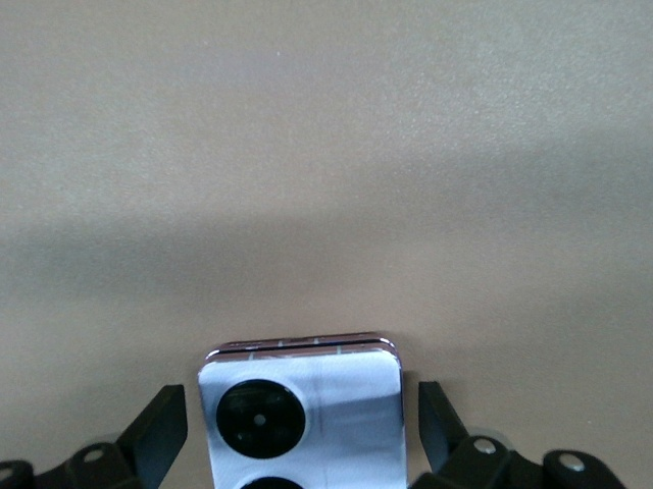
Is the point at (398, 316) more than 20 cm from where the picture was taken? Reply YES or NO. NO.
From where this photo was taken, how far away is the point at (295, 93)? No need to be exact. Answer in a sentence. The distance from the camera to the point at (295, 93) is 14 cm.
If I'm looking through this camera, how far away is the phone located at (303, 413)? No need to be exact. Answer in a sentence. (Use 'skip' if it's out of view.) From the lens, the phone located at (303, 413) is about 14 cm away.
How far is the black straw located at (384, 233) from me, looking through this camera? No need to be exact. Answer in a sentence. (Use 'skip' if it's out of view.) skip
